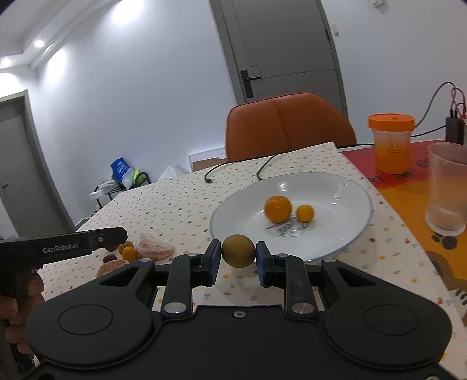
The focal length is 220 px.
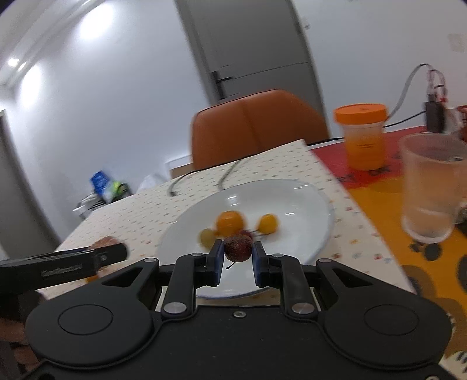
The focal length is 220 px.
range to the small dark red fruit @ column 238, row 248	0.126 metres
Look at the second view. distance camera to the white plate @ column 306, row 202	0.261 metres
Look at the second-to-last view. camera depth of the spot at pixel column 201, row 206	0.417 metres
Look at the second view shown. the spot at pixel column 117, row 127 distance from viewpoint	1.677 metres
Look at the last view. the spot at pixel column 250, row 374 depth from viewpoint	0.034 metres
